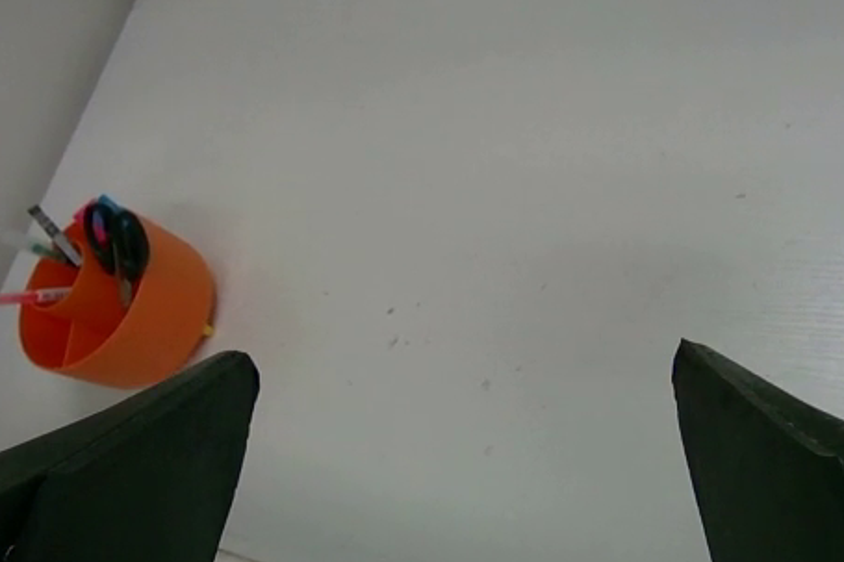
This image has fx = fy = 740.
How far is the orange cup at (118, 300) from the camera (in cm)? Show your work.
Actual span ≈ 14.7 cm
Opposite edges: (32, 275), (208, 326)
Apparent span = √((208 - 32)² + (326 - 275)²) = 183 px
Distance from the camera = focal length × actual span / apparent span = 740 × 14.7 / 183 = 59.4 cm
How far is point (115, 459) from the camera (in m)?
0.10
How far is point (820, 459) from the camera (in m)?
0.09
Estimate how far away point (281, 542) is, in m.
0.55
